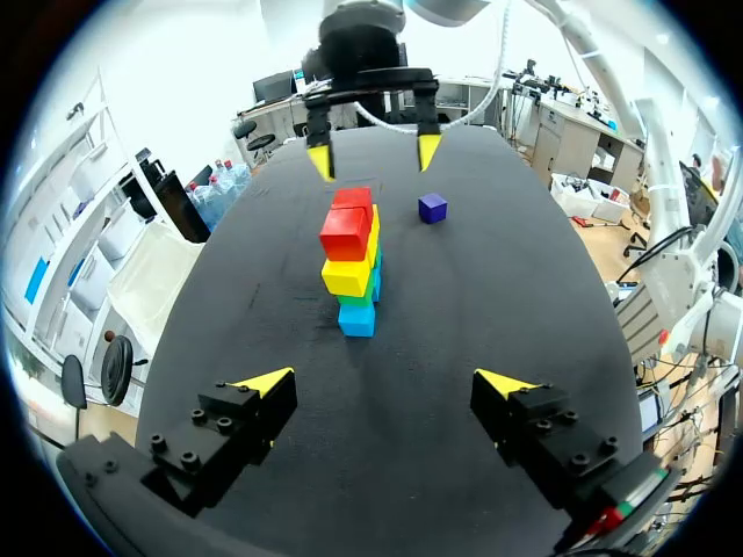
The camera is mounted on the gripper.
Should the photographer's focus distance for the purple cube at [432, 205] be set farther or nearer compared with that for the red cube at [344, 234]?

farther

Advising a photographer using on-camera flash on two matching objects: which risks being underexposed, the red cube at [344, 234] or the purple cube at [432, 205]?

the purple cube

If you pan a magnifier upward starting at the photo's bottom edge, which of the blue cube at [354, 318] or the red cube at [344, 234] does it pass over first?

the blue cube

